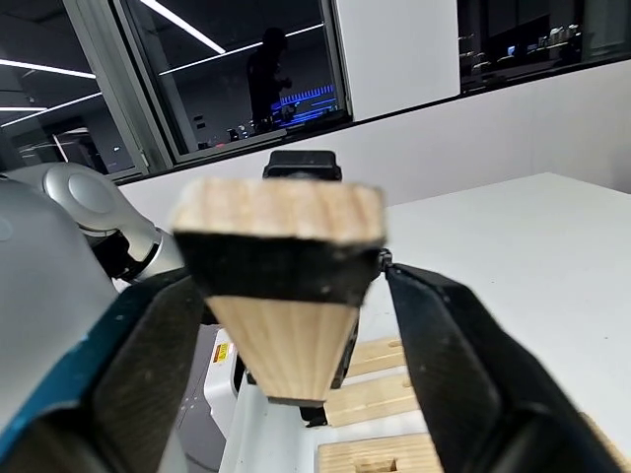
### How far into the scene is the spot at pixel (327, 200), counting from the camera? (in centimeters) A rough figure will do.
Estimated at 7 cm.

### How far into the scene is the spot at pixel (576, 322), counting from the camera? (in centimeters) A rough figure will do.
Estimated at 36 cm.

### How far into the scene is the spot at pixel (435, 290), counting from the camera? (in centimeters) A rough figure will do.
Estimated at 8 cm.

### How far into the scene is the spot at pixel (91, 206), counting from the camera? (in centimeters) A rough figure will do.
Estimated at 27 cm.

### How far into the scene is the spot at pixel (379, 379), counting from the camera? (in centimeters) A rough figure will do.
Estimated at 34 cm.

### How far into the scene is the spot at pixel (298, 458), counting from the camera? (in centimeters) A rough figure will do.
Estimated at 30 cm.

